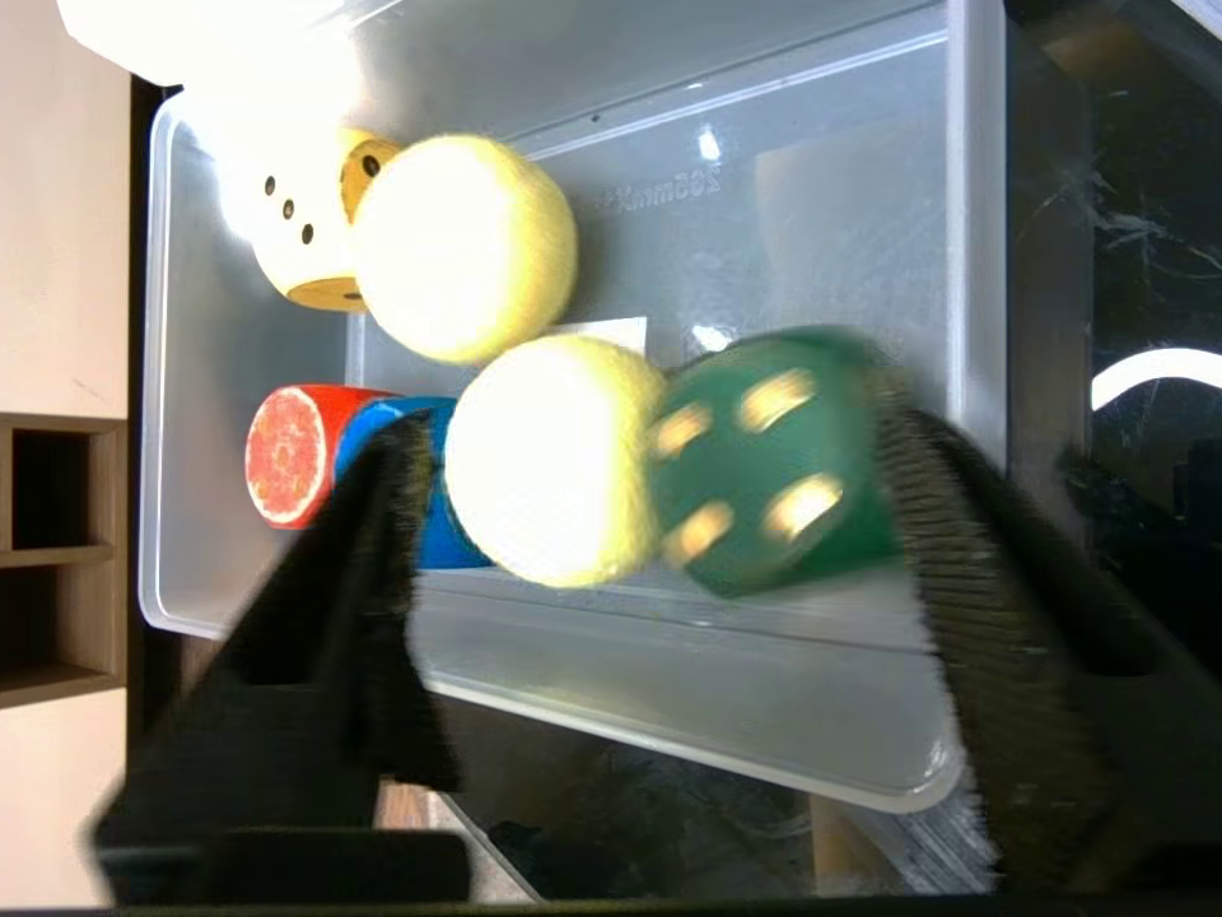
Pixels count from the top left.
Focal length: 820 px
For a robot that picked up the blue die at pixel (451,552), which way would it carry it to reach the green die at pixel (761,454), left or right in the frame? Right
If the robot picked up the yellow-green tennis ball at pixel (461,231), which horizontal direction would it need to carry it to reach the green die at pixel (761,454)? Right
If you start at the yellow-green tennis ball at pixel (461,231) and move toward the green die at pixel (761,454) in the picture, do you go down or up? Down
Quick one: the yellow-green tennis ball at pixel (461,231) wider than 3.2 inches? Nope
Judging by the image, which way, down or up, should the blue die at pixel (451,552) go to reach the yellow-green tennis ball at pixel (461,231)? Up
